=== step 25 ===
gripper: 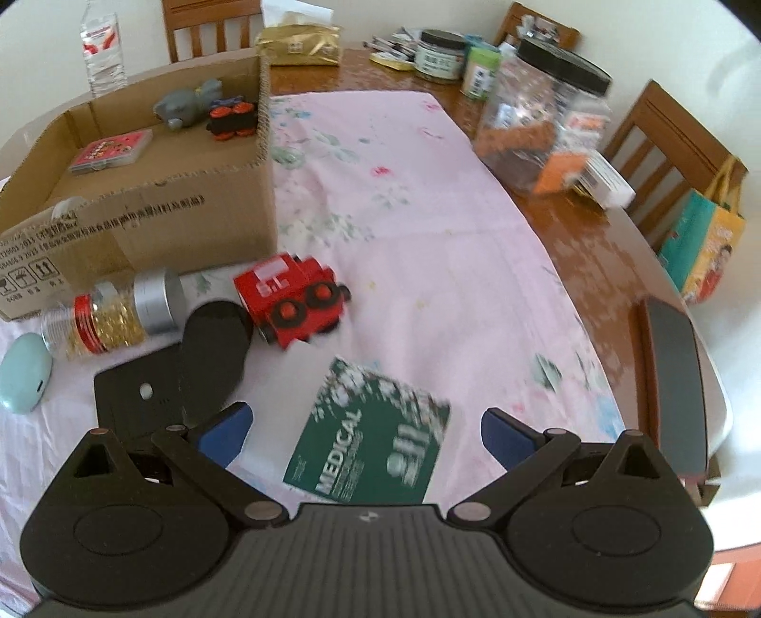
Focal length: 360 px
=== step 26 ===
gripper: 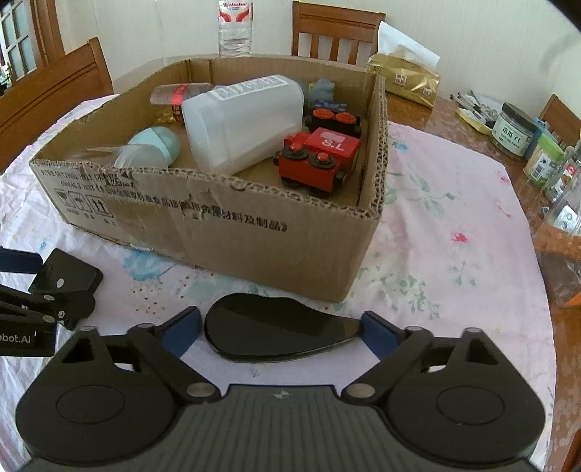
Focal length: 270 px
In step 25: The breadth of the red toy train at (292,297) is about 5 centimetres.
